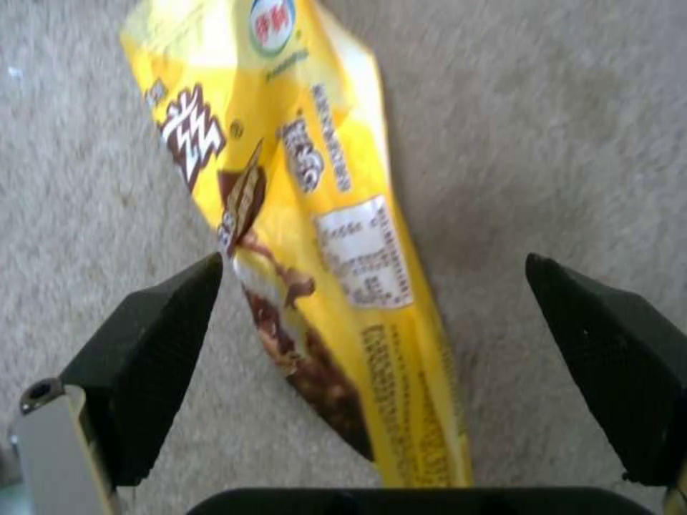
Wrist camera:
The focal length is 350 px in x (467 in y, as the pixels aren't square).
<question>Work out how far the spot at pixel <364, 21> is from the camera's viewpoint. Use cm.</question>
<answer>about 14.2 centimetres</answer>
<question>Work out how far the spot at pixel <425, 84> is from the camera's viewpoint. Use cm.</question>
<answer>about 14.2 centimetres</answer>
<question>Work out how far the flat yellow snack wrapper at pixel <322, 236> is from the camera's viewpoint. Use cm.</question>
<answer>about 12.9 centimetres</answer>
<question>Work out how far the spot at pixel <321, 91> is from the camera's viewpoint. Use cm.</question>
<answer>about 13.1 centimetres</answer>
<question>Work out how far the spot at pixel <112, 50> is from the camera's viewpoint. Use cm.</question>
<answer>about 15.3 centimetres</answer>
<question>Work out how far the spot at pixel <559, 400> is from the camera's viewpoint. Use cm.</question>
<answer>about 14.2 centimetres</answer>
